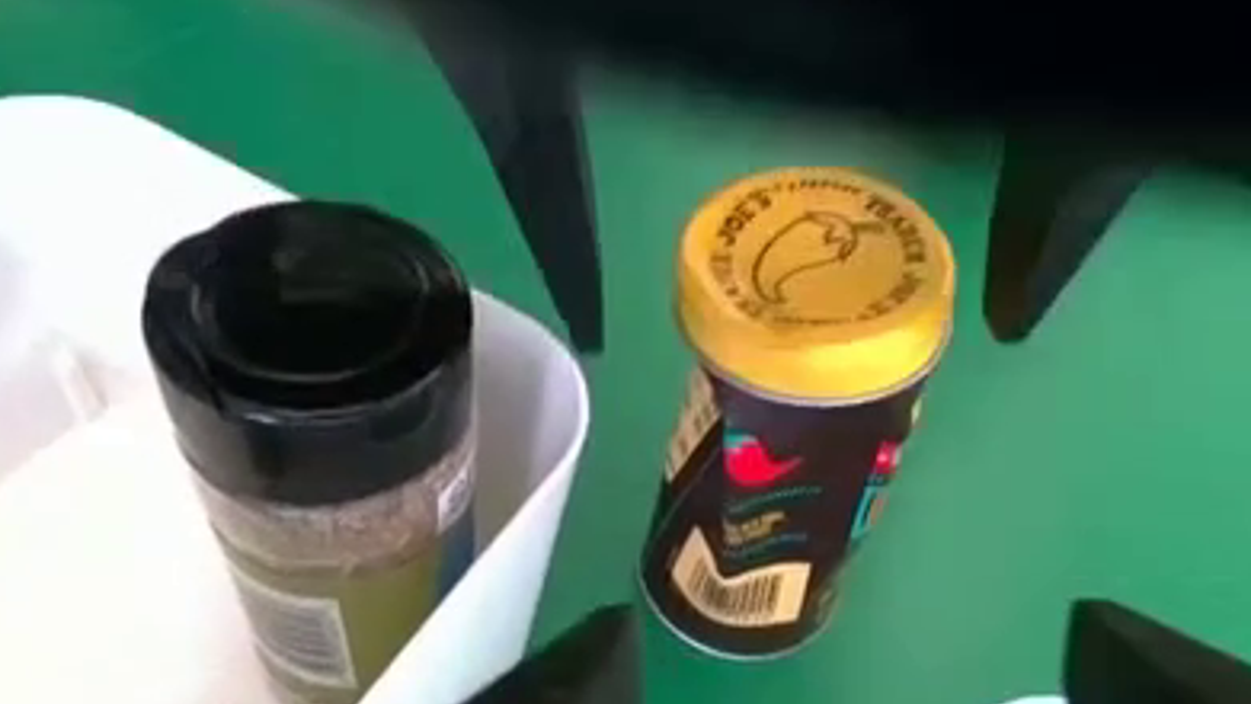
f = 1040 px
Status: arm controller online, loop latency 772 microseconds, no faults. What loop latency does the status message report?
772 microseconds

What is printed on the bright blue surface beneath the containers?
The surface is green, and plain

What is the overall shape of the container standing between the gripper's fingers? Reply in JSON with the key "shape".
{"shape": "cylinder"}

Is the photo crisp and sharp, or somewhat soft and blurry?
Somewhat soft and blurry

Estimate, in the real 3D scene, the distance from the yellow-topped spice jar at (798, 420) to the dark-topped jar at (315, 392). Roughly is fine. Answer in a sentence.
They're about 3 in apart.

